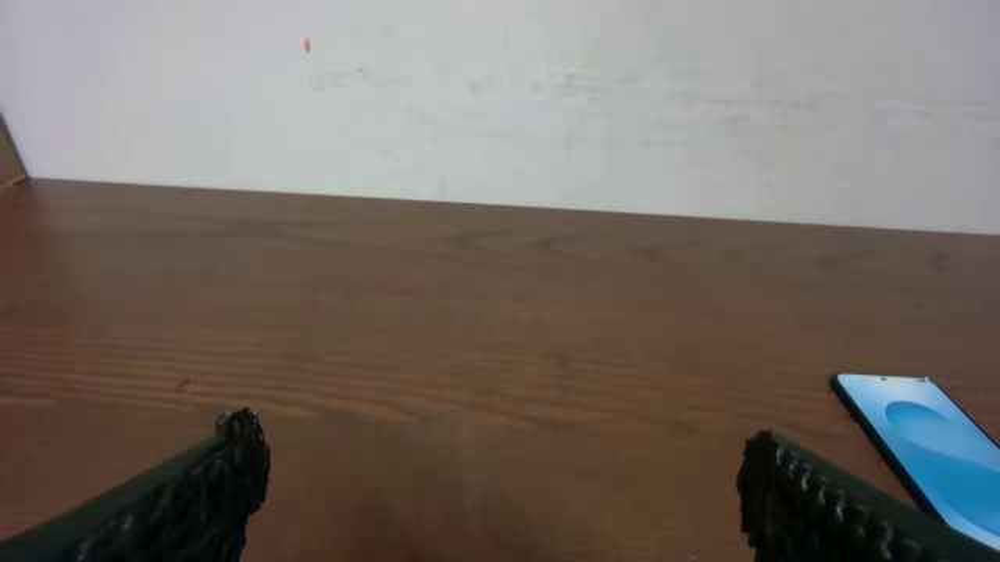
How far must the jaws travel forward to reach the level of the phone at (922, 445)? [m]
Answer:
Around 0.168 metres to go.
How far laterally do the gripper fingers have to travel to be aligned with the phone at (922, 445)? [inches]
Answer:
I'd say 10.4 inches to the right.
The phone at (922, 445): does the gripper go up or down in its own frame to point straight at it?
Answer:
The gripper should go down.
